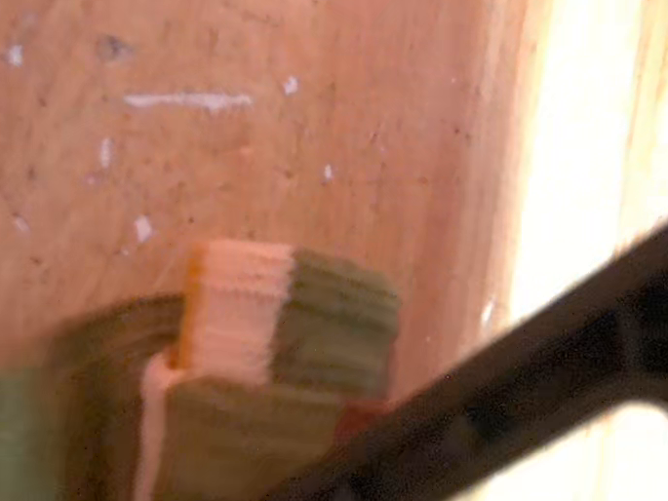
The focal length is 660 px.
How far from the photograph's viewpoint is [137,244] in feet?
0.319

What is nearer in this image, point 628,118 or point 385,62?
point 385,62

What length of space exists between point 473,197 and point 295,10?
49 millimetres

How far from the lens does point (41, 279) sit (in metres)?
0.089

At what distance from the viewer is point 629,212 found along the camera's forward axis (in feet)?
0.547

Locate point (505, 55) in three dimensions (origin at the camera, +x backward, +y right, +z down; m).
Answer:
(-0.143, 0.035, -0.037)

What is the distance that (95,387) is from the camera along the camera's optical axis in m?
0.092

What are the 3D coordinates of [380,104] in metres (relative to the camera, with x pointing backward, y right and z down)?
(-0.124, 0.008, -0.024)

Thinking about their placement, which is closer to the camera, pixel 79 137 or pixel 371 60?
pixel 79 137

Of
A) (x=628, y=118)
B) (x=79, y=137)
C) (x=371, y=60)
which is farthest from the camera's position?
(x=628, y=118)

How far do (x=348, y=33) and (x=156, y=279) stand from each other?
2.11 inches

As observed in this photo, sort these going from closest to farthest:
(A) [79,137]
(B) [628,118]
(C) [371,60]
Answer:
(A) [79,137], (C) [371,60], (B) [628,118]

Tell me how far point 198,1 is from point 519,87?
7.2 centimetres

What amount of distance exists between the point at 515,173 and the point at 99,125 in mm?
87

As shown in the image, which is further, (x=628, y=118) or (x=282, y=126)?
(x=628, y=118)

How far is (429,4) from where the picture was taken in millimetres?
132

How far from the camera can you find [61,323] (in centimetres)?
9.0

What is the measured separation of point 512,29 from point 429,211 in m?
0.043

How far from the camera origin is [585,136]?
15.8 cm

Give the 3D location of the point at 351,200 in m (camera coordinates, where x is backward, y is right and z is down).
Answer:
(-0.119, 0.003, -0.008)

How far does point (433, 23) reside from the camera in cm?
13.2

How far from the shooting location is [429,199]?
13.0 cm
